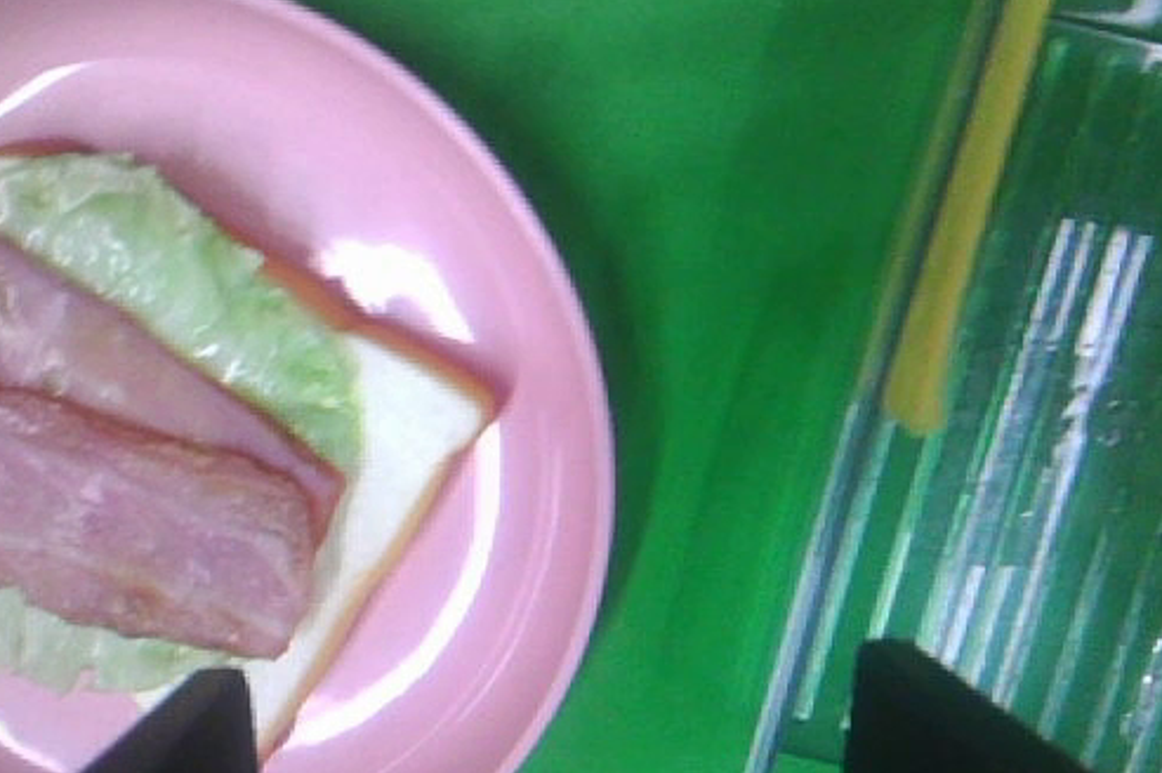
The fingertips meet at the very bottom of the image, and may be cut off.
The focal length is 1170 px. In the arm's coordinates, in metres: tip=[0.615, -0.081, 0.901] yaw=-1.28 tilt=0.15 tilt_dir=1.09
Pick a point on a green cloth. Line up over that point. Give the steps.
Green cloth: pixel (703, 88)
Where the gripper would land: (584, 425)
Gap right in the image ~ 0.023 m
Gap up in the image ~ 0.068 m
Image right, in the arm's axes = (cos(yaw), sin(yaw)) = (cos(-1.28), sin(-1.28)) = (0.287, -0.958)
Image up, in the arm's axes = (-sin(yaw), cos(yaw)) = (0.958, 0.287)
Move = gap right * image right + gap up * image up = 0.023 * (0.287, -0.958) + 0.068 * (0.958, 0.287) = (0.072, -0.003) m
New position = tip + move = (0.615, -0.081) + (0.072, -0.003) = (0.687, -0.084) m
Length of the move = sqrt(0.072**2 + (-0.003)**2) = 0.072 m
Already lined up (within 0.02 m)? 0.072 >= 0.02, so no
